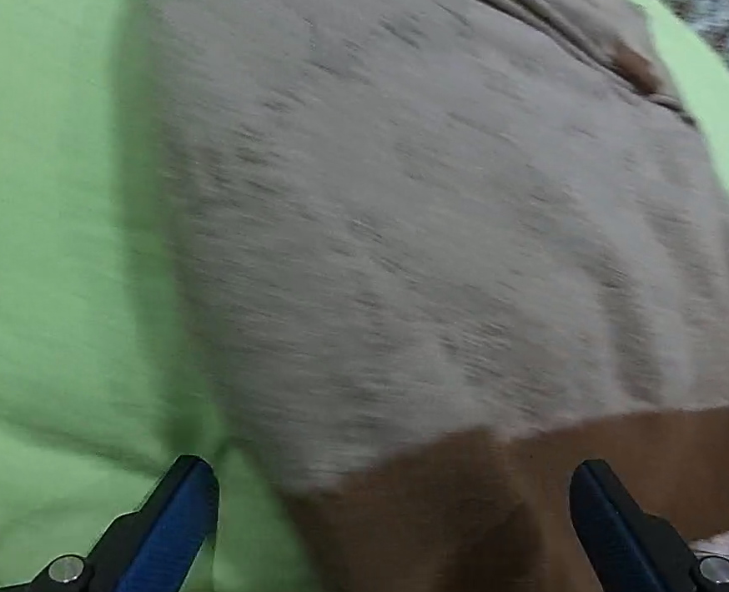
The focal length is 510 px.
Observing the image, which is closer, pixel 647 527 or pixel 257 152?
pixel 647 527

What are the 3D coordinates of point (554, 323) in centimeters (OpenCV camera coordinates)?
(6.7, 0.9, 17.4)

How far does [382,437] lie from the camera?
12.2 centimetres

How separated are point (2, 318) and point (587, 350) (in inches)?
7.31

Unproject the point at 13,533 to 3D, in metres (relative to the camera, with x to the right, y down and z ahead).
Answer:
(-0.072, 0.046, 0.079)

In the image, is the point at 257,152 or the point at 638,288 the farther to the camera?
the point at 638,288

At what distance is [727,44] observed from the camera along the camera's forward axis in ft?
2.23

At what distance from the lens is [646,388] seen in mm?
199

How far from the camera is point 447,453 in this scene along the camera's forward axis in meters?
0.13

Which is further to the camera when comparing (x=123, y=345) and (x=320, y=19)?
(x=320, y=19)

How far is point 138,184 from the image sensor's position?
12.0 cm

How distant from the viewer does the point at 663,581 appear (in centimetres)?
6.3

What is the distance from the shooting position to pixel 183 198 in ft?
0.40

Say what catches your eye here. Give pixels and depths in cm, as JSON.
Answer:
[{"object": "beige knit sweater", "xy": [445, 180], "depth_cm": 17.4}, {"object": "brown ribbed hem", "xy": [486, 539], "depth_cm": 12.5}]

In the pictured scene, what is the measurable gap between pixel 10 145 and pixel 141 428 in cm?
7.8

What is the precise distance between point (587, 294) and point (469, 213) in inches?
2.48

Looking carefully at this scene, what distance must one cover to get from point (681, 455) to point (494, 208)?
0.15 m

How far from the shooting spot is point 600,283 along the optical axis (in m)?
0.20
